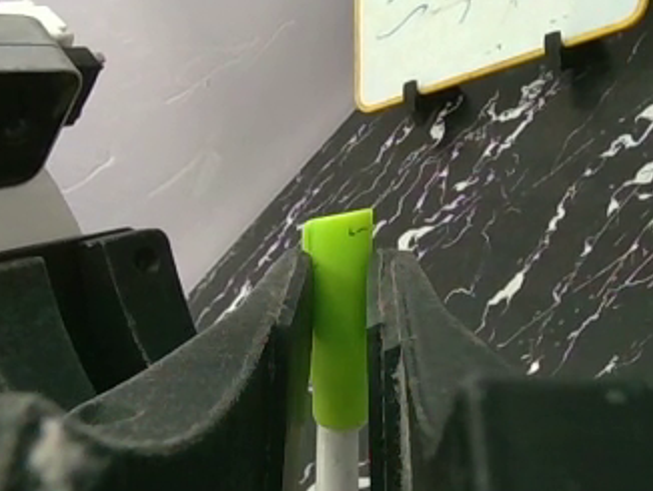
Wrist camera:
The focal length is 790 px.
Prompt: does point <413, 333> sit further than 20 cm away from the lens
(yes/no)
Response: no

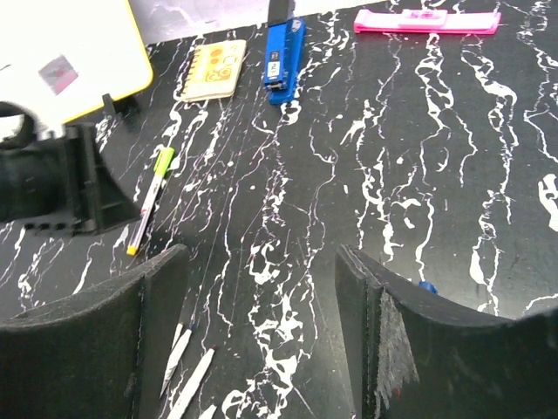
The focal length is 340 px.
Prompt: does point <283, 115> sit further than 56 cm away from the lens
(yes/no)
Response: no

